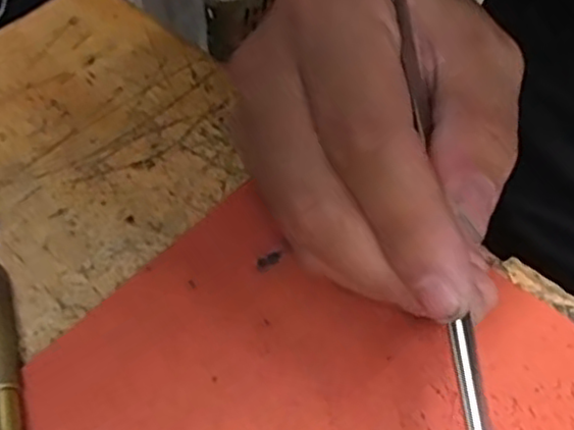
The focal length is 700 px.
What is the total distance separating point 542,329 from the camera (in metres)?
0.22

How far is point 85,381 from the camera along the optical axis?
0.21 meters

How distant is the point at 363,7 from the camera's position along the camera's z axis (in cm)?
18.0

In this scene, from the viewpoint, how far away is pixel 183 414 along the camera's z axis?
203mm

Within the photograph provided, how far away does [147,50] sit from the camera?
0.994ft

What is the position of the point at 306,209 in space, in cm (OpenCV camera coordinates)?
(0.5, -0.1, 17.7)

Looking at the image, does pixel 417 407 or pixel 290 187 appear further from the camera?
pixel 417 407

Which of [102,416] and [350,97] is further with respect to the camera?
[102,416]

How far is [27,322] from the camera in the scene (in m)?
0.23

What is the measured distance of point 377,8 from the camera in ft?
0.59

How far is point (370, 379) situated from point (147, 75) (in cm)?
16.0

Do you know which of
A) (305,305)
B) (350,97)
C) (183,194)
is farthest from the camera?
(183,194)

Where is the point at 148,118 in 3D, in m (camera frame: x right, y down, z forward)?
(-0.055, -0.038, 0.281)

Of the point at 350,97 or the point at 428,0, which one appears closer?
the point at 350,97

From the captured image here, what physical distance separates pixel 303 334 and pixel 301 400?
2.2 centimetres

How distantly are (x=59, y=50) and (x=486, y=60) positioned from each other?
0.616ft

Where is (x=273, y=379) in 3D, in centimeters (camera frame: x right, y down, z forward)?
(-0.4, 5.0, 21.0)

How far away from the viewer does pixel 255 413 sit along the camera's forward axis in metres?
0.20

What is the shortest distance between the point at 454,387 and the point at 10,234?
6.26 inches

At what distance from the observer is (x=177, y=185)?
0.26 metres

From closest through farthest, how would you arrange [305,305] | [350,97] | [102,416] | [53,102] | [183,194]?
[350,97]
[102,416]
[305,305]
[183,194]
[53,102]

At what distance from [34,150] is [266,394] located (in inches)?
5.32

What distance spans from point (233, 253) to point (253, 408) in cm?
5.5
